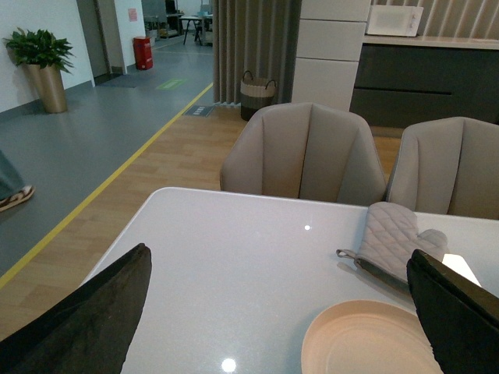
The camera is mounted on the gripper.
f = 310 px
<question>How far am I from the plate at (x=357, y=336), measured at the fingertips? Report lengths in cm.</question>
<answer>I'd put it at 42.5 cm.</answer>
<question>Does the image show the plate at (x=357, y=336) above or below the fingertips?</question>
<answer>The plate at (x=357, y=336) appears below the fingertips in the image.</answer>
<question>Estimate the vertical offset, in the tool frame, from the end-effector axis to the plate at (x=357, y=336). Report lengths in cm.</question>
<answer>It's 34.0 cm down.</answer>
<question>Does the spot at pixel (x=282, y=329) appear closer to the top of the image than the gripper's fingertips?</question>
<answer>No.</answer>
